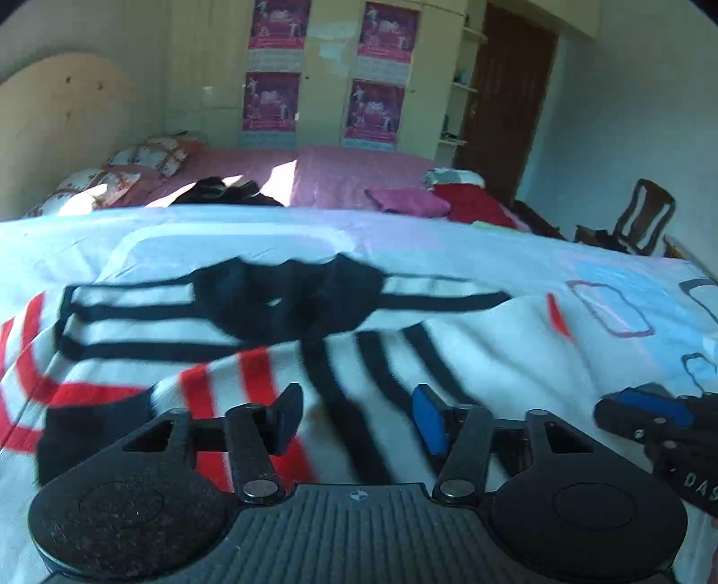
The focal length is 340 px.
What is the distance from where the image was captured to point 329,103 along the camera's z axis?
211.6cm

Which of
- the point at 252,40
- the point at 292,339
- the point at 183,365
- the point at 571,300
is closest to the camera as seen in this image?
the point at 183,365

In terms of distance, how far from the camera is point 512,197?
332.6 centimetres

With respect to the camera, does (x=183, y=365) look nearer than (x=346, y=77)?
Yes

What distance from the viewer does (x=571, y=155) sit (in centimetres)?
247.7

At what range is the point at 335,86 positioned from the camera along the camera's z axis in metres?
2.03

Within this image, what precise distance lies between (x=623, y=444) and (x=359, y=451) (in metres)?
0.20

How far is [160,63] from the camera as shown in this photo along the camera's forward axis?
155.6 cm

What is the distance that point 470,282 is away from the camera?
0.994ft

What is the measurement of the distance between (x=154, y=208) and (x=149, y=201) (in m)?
0.93

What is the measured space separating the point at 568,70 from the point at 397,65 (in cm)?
190.2

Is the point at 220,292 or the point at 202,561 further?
the point at 220,292

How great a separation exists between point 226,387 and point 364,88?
8.287 feet

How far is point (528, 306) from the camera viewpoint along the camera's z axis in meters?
0.26

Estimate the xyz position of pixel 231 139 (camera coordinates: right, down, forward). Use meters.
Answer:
(-0.963, -1.288, 2.162)

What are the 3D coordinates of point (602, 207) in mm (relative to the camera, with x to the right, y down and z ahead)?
(2041, -867, 2193)

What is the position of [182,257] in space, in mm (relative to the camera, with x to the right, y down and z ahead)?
(-168, -51, 286)

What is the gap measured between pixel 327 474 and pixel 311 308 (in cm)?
13.3

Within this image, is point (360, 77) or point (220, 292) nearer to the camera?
point (220, 292)

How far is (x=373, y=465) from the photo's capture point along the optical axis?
0.15 m

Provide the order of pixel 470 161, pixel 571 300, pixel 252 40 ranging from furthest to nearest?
1. pixel 470 161
2. pixel 252 40
3. pixel 571 300

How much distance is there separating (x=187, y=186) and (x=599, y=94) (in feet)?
10.63

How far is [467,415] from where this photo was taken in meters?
0.10
